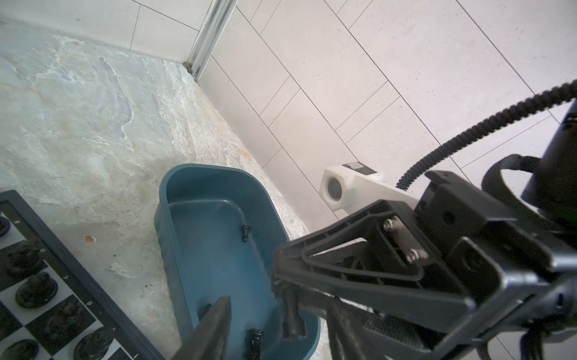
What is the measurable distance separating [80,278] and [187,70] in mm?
486

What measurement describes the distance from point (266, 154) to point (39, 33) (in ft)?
1.389

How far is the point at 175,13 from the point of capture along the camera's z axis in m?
0.432

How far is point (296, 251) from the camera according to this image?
10.5 cm

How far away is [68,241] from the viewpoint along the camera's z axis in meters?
0.193

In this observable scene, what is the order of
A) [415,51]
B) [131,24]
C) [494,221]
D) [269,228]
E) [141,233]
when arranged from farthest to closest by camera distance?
[131,24] > [415,51] > [269,228] > [141,233] > [494,221]

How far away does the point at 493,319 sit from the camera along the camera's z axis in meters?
0.082

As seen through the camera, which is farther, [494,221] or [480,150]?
[480,150]

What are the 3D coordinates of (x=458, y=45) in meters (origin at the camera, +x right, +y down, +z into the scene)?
(0.306, -0.233, 0.342)

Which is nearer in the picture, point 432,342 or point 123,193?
point 432,342

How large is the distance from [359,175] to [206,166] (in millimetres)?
196

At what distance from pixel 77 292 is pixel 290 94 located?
474 millimetres

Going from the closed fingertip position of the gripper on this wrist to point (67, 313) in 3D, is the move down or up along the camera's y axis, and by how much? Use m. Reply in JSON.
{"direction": "down", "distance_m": 0.037}

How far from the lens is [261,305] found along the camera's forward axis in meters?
0.288

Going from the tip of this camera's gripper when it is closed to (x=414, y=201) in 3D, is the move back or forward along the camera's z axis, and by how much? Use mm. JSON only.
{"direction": "forward", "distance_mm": 38}

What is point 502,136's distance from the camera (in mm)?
351

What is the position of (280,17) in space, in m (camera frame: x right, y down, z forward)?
(0.006, -0.357, 0.440)

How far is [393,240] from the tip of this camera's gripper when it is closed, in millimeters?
73

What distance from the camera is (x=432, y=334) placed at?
0.302ft

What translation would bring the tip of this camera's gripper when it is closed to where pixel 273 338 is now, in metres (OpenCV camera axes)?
(-0.006, 0.132, 0.176)

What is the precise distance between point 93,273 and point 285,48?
498 mm

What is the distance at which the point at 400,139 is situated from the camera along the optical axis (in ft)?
1.360

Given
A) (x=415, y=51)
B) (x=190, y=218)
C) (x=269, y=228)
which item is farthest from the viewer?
(x=415, y=51)

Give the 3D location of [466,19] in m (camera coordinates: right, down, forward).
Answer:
(0.308, -0.264, 0.330)

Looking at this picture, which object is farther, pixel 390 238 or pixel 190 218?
pixel 190 218

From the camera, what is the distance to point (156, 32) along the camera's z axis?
0.432 meters

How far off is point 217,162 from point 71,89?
217 millimetres
